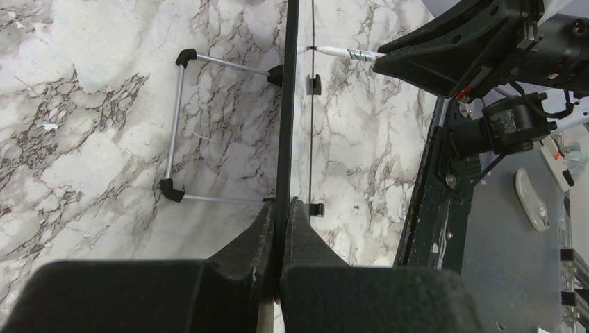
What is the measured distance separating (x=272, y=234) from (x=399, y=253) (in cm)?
36.9

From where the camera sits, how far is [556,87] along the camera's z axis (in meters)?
0.26

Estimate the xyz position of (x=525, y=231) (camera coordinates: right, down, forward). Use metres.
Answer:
(0.510, 0.137, 0.665)

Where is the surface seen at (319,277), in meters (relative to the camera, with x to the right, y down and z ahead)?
(0.003, 0.012, 0.035)

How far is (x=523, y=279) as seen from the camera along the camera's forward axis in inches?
24.00

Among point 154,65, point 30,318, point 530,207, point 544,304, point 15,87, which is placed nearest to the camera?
point 30,318

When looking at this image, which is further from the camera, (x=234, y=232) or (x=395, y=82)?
(x=395, y=82)

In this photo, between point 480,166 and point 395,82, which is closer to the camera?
point 395,82

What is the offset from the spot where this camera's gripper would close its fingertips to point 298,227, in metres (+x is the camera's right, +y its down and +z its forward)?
(0.008, 0.002, -0.040)

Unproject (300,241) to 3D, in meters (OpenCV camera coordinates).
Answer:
(0.001, 0.023, 0.096)

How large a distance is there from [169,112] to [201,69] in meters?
0.06

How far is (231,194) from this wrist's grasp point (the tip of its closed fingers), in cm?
16.8

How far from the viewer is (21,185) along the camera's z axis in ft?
0.71

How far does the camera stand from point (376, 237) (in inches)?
16.02

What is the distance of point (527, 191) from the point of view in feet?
2.30

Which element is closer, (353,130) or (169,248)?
(169,248)

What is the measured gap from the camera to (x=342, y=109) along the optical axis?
42.5cm

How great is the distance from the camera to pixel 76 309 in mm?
32

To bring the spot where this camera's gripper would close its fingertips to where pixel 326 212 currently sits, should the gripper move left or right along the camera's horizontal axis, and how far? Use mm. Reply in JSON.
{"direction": "right", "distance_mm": 42}

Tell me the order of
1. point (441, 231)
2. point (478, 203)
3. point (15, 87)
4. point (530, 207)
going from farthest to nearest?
1. point (530, 207)
2. point (478, 203)
3. point (441, 231)
4. point (15, 87)

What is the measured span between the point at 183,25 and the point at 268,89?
0.11m

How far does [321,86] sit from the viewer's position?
413 mm

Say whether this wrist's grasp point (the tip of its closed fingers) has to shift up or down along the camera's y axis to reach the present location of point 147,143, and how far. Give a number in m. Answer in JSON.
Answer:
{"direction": "up", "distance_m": 0.042}

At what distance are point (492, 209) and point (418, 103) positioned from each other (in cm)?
27.5

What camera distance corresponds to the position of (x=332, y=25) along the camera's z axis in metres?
0.46

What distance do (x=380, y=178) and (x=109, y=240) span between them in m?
0.34

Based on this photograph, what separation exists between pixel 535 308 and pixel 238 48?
2.454 ft
